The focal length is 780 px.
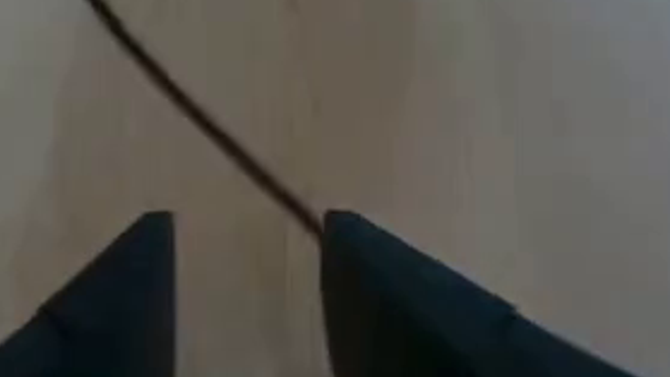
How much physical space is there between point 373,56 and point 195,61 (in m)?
0.038

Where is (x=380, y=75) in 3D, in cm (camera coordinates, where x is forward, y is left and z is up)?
(16.5, -0.9, 2.4)

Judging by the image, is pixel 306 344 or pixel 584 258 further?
pixel 584 258

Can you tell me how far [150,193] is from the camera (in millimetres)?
135

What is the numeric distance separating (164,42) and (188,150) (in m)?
0.028

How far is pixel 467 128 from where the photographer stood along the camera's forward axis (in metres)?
0.162

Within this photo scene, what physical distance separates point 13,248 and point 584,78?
124 mm

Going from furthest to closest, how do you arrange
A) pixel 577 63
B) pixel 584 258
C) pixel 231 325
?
pixel 577 63
pixel 584 258
pixel 231 325

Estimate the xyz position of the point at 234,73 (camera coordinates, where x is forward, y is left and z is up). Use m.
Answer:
(0.156, 0.020, 0.023)

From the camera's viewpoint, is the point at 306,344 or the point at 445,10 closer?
the point at 306,344

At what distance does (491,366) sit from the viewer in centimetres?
6.9

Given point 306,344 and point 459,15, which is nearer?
point 306,344

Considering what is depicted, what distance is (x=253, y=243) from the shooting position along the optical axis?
0.135 m

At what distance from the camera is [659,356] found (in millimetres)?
143

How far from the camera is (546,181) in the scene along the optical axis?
159mm

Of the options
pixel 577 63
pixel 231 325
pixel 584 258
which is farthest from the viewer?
pixel 577 63

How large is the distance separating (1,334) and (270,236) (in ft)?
0.156

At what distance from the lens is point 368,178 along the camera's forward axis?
14.9 centimetres

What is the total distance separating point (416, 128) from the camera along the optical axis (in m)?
0.159

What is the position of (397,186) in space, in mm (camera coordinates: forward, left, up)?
(150, -11, 1)

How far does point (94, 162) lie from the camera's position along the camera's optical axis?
0.136 metres

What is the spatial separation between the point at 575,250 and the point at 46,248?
93 mm
